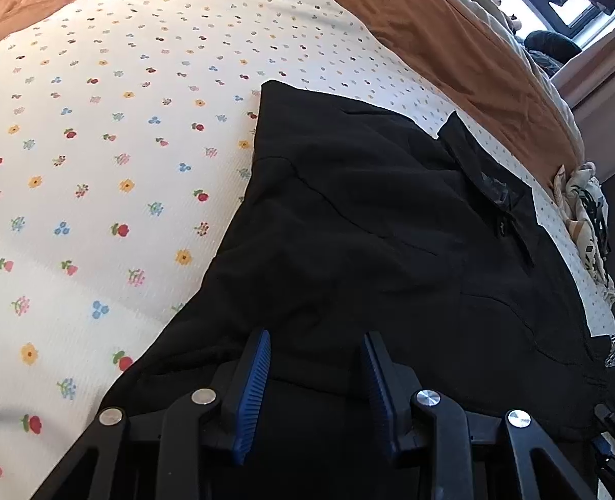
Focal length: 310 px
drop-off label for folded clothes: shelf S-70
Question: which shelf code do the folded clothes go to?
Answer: The folded clothes go to shelf S-70.

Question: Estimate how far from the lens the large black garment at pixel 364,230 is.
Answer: 0.151 m

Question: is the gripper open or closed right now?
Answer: Open, fingers apart

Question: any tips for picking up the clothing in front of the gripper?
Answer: Pinch a folded edge, lift slowly

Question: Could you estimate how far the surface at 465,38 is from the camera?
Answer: 0.420 m

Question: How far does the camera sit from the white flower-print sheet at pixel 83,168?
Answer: 0.116 m

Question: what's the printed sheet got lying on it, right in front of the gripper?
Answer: A folded black garment is lying on the printed sheet.

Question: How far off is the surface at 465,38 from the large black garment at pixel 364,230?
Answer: 0.526 m

